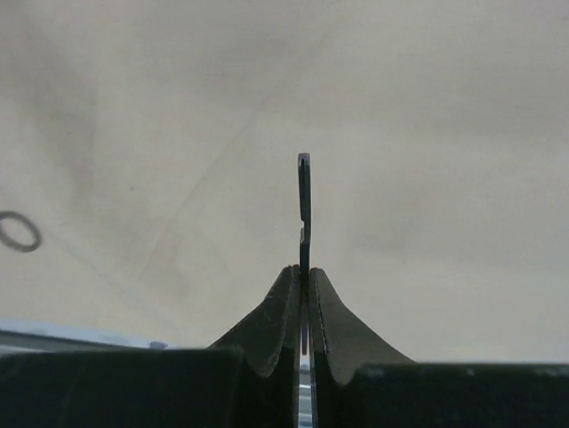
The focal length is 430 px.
pixel 146,200 depth (inches): 9.2
depth of pixel 469,253 (inches): 9.4
pixel 187,185 camera distance (inches): 8.9
foreground pick, pixel 30,179 vs pixel 7,294: pixel 30,179
pixel 131,33 z-depth (inches): 7.0
pixel 333,278 z distance from camera (inches): 10.2
